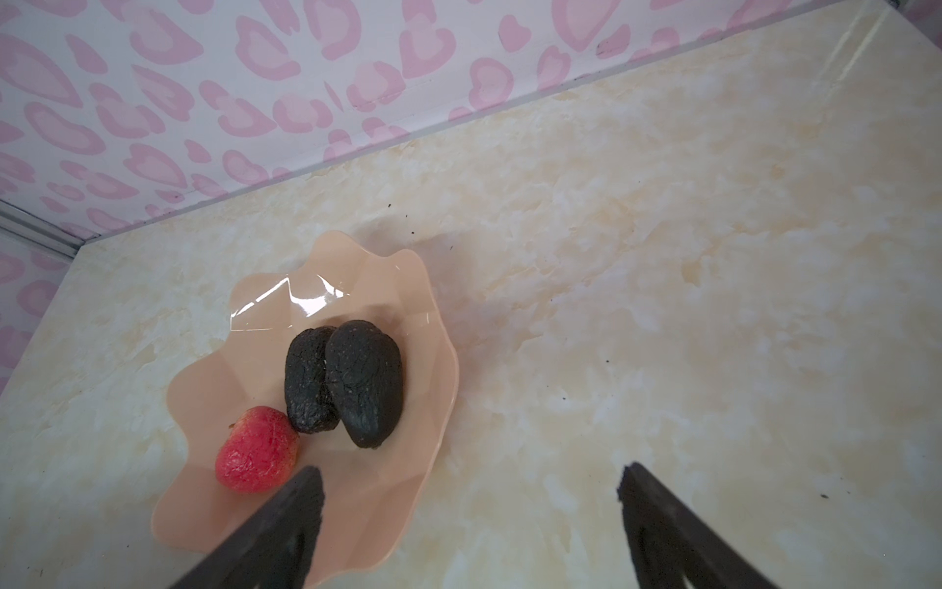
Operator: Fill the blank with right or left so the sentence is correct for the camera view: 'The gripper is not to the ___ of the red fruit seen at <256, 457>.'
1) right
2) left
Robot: 2)
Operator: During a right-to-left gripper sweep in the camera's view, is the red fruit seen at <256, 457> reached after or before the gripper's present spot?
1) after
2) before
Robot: 1)
